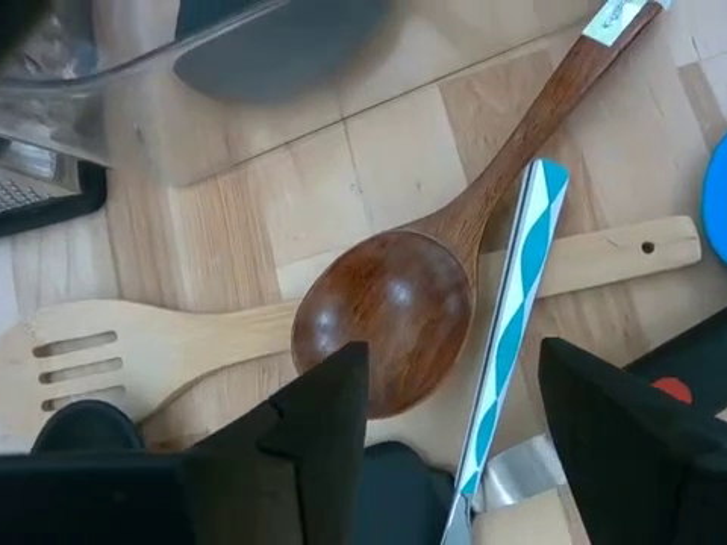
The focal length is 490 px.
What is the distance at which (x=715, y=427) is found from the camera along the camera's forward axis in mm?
61

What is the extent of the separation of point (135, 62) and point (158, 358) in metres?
0.12

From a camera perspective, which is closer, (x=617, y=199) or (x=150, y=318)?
(x=617, y=199)

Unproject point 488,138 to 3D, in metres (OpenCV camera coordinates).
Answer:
(0.051, -0.054, 0.194)

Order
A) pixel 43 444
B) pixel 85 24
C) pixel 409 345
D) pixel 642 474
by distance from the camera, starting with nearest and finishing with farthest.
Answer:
pixel 642 474, pixel 409 345, pixel 43 444, pixel 85 24

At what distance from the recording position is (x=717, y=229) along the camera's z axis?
6.22 inches

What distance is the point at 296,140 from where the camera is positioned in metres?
0.22

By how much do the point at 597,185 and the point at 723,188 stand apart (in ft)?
0.14

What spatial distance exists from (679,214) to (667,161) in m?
0.02

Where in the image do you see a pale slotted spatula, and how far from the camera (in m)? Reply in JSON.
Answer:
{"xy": [126, 350], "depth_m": 0.222}

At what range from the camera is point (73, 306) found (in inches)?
9.17

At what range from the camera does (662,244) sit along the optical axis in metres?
0.17

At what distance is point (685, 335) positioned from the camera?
0.495 ft

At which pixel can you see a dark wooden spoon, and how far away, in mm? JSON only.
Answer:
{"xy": [391, 315], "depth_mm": 160}

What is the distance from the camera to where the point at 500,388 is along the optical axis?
0.550ft

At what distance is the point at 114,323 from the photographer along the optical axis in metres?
0.23

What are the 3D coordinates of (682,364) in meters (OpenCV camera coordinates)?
(0.100, 0.029, 0.144)

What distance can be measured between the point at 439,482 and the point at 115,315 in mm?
155
